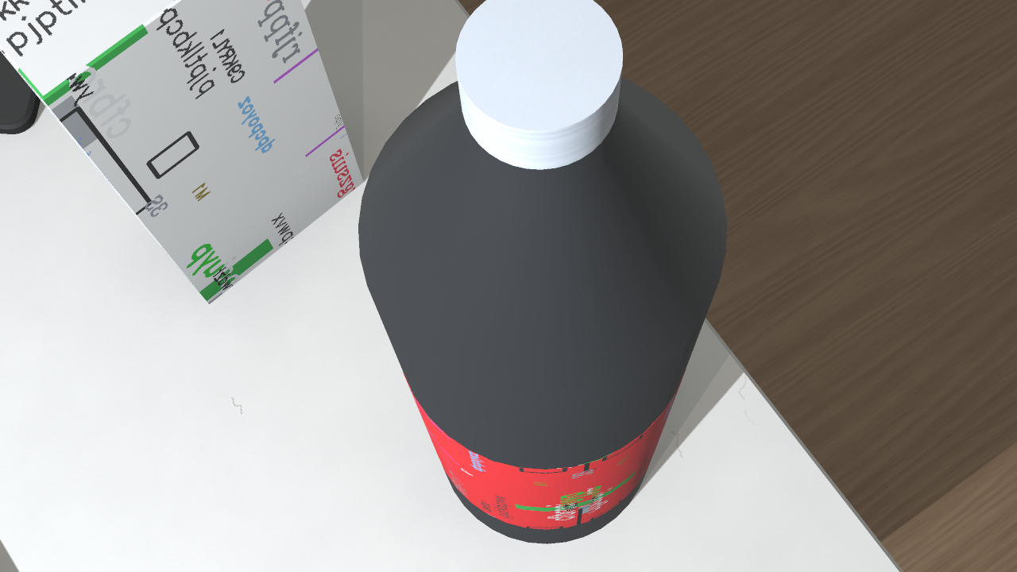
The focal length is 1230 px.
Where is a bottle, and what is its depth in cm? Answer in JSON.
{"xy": [543, 266], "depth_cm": 25.2}
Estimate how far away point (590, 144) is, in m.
0.228
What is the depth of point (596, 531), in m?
0.499
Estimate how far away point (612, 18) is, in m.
1.383
